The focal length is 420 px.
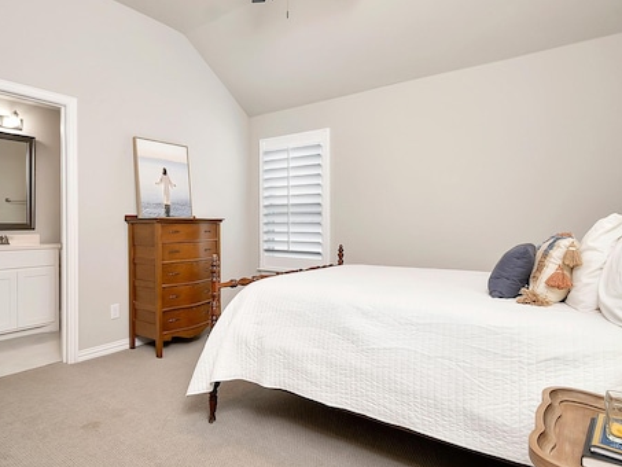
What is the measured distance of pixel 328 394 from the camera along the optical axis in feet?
6.56

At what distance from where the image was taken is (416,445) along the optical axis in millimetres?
2120

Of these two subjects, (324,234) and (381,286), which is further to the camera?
(324,234)

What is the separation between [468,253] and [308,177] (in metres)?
1.68

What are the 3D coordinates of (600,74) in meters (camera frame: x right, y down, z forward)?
(1.83, -1.01, 2.82)

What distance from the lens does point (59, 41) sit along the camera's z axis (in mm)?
2997

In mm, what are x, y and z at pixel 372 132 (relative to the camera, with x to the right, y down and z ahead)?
(545, -915, 3844)

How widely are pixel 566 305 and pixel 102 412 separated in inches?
94.4

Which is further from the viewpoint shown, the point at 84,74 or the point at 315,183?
the point at 315,183

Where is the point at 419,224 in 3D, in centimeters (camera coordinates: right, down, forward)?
(90, -8, 363)

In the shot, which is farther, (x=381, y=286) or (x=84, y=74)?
(x=84, y=74)

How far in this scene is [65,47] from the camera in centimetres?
304

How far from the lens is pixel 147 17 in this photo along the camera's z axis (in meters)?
3.59

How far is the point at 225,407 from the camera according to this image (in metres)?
2.46

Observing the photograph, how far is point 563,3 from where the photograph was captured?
101 inches

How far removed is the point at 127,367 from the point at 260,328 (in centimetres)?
150

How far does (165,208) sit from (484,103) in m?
2.77

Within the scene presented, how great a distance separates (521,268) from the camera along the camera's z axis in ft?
6.64

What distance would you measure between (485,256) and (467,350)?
1.80 metres

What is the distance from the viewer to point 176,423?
7.33 feet

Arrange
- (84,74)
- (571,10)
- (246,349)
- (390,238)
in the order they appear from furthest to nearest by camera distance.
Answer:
(390,238) > (84,74) > (571,10) > (246,349)

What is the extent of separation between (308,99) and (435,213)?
169 cm

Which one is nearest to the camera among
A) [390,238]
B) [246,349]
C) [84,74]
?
[246,349]
